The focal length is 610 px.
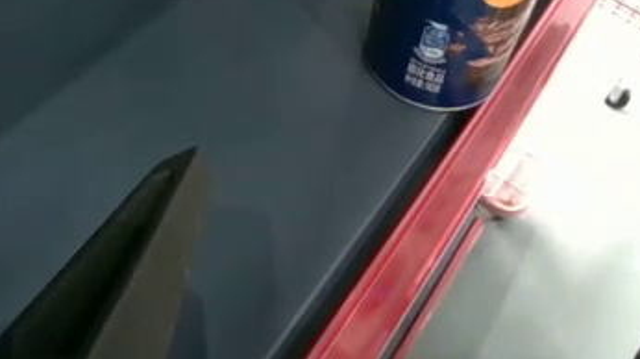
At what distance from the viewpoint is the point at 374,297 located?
9.02 inches

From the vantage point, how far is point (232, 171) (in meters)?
0.246

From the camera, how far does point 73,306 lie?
0.289ft

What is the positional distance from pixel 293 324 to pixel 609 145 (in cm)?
145.1

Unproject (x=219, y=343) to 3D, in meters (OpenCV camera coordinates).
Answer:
(-0.033, 0.055, 0.208)

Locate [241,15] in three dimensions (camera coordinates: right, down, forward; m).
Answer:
(-0.036, -0.076, 0.293)

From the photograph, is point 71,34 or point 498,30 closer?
point 498,30

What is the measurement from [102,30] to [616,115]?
1506 mm

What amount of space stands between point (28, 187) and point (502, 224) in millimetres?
1165

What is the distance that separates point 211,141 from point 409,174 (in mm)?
82

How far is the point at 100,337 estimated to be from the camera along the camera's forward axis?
0.267ft

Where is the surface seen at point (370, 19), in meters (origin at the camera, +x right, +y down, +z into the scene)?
(0.023, -0.071, 0.274)

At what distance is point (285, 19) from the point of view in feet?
0.960

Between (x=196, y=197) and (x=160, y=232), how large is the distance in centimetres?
1.9

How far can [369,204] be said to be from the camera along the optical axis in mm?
239

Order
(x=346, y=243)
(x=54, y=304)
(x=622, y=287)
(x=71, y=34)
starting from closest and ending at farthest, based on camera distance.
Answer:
(x=54, y=304) → (x=346, y=243) → (x=71, y=34) → (x=622, y=287)

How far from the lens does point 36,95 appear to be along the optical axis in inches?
10.36

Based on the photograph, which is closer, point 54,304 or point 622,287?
point 54,304

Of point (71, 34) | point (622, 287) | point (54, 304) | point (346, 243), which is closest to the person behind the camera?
point (54, 304)

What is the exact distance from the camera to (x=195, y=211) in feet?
0.390

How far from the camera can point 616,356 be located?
116.7 centimetres

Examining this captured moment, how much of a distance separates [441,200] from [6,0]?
213mm

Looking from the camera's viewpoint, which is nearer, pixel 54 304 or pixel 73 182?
pixel 54 304
